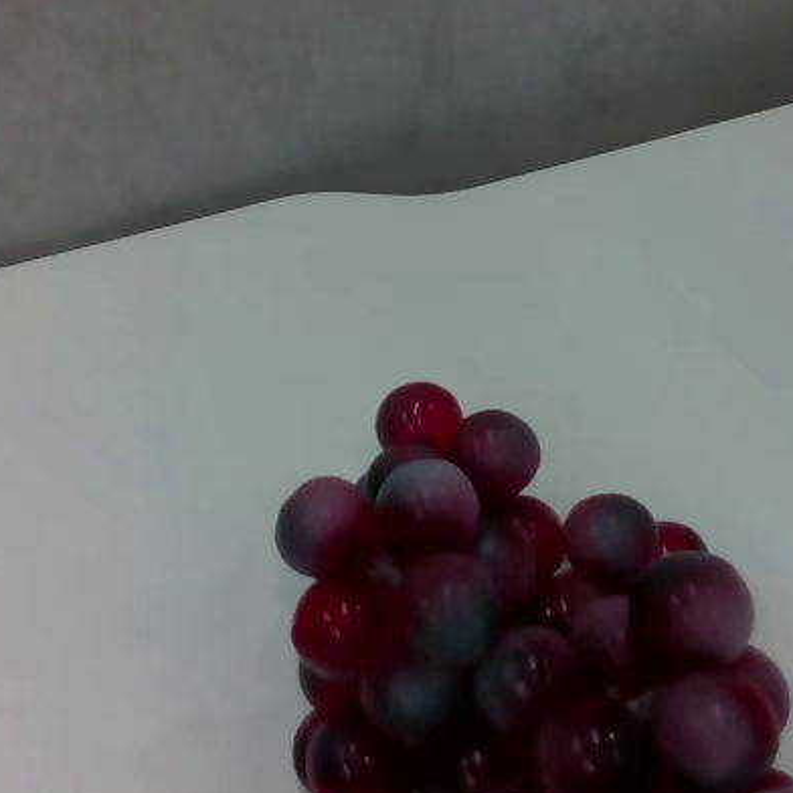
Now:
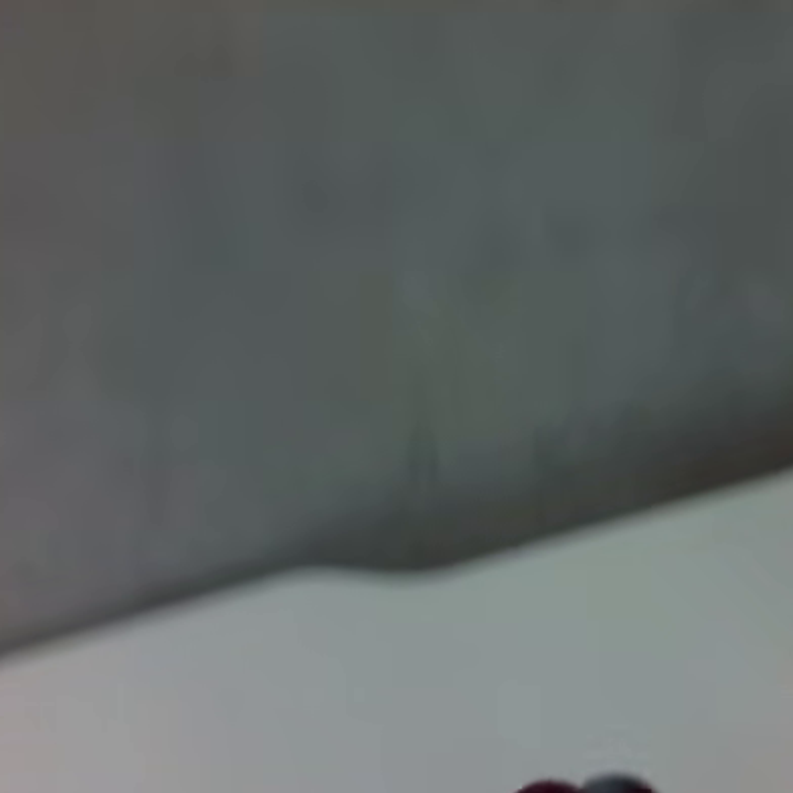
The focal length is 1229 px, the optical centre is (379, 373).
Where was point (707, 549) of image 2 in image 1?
[763, 167]
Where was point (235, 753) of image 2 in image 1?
[237, 364]
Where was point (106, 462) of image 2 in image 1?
[88, 55]
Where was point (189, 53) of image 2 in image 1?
out of view
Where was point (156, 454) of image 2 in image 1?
[145, 49]
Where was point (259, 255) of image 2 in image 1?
out of view
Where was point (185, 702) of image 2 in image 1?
[183, 318]
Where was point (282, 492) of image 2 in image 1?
[288, 107]
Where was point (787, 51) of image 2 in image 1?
out of view
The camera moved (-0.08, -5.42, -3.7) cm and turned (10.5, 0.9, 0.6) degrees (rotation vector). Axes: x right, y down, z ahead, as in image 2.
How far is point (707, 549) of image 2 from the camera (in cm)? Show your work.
Same point in image 1: (763, 167)
Lens distortion: small
Corrected for the turn = (763, 167) rotated by (-10.5, -0.9, -0.6) degrees = (736, 391)
Disparity in y = 391 - 549 = -158 px
Pixels from centre = 391 - 373 = 18 px
Depth = (focal length × move down - pixels from centre × move ahead) / disparity = (1229 × (-5.42) - 18 × (-3.7)) / (-158) = (-6661.18 - (-66.6)) / (-158) = -6594.58 / (-158) = 41.7 cm
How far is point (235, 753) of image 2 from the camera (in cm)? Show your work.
Same point in image 1: (237, 364)
Lens distortion: small
Corrected for the turn = (237, 364) rotated by (-10.5, -0.9, -0.6) degrees = (216, 593)
Disparity in y = 593 - 753 = -160 px
Pixels from centre = 593 - 373 = 220 px
Depth = (focal length × move down - pixels from centre × move ahead) / disparity = (1229 × (-5.42) - 220 × (-3.7)) / (-160) = (-6661.18 - (-814)) / (-160) = -5847.18 / (-160) = 36.5 cm
